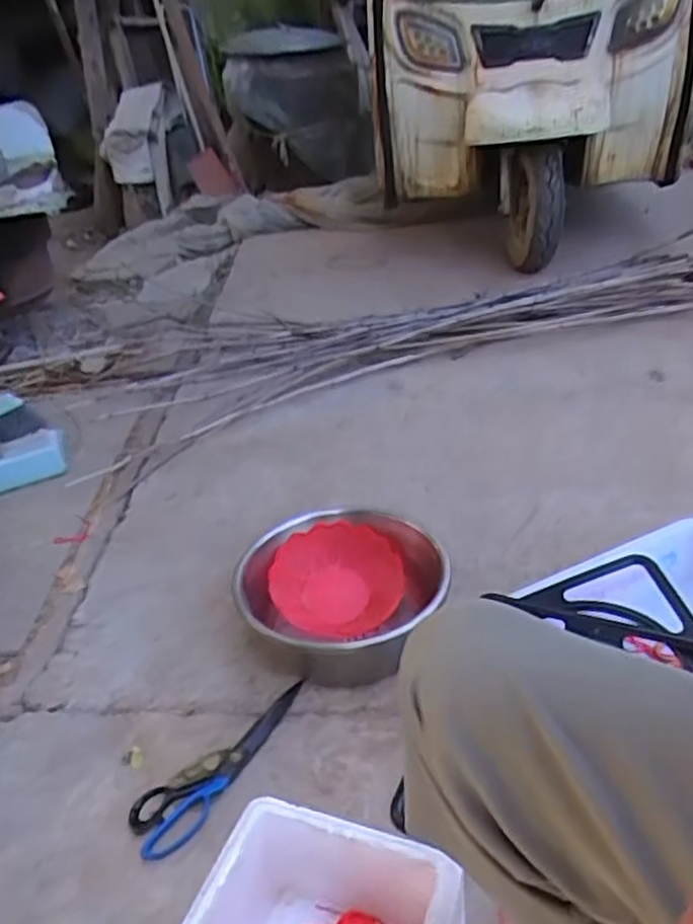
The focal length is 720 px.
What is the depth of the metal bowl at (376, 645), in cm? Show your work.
Opposite edges: (232, 592), (448, 592)
Physical size parallel to the image plane ≈ 33.1 cm
Apparent size = 448 - 232 = 216 px
Distance = focal length · physical size / apparent size = 720 · 33.1 / 216 = 110.3 cm
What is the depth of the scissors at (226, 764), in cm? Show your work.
Opposite edges: (128, 815), (301, 688)
Physical size parallel to the image plane ≈ 28.0 cm
Apparent size = √((301 - 128)² + (815 - 688)²) = 215 px
Distance = focal length · physical size / apparent size = 720 · 28.0 / 215 = 93.8 cm
